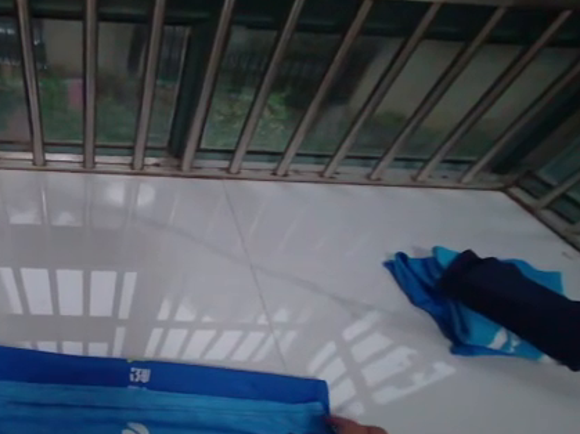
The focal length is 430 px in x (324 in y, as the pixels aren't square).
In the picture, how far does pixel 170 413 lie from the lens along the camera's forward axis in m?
0.437

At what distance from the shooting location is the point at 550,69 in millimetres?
1001

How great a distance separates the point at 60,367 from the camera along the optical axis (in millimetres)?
427

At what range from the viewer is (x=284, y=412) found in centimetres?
49.2

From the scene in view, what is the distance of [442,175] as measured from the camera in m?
1.134

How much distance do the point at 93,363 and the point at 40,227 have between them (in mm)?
661

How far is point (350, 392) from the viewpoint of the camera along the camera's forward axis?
1712mm

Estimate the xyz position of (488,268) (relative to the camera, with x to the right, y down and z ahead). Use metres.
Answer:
(0.273, 0.107, 0.793)

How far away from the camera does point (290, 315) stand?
1.382 m

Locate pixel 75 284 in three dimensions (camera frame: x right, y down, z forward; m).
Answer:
(-0.636, 0.270, 1.183)

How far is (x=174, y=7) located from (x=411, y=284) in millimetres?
680

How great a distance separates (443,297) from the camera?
729 millimetres

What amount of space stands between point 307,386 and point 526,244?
31.30 inches

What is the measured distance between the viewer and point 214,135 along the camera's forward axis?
122.6 centimetres

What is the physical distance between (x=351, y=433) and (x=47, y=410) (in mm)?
310

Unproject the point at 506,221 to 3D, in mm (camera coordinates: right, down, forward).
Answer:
(424, 23, 1164)

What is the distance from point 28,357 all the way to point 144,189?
592 mm
